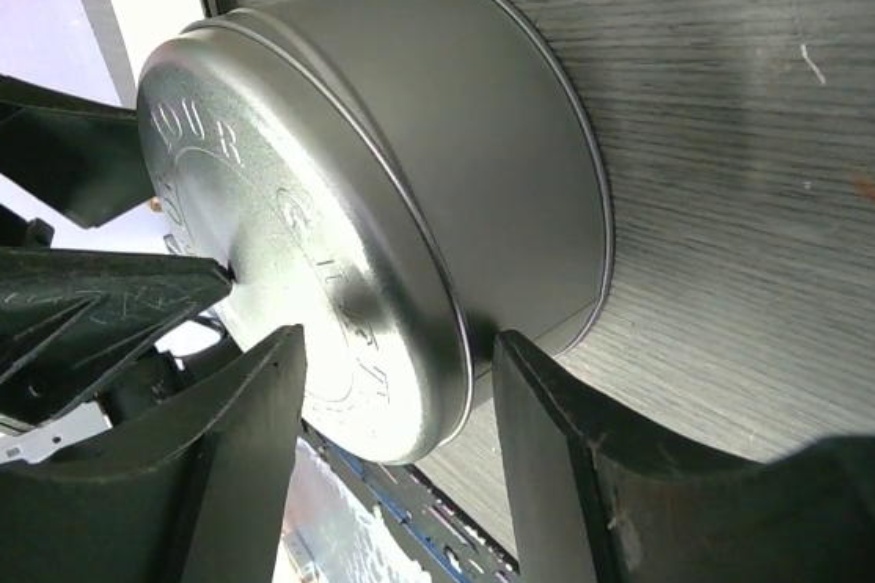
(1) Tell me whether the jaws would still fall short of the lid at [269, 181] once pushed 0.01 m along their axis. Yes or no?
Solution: Yes
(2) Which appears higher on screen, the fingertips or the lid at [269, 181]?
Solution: The lid at [269, 181]
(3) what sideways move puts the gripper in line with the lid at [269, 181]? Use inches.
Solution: 1.1 left
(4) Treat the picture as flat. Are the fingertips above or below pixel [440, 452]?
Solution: Above
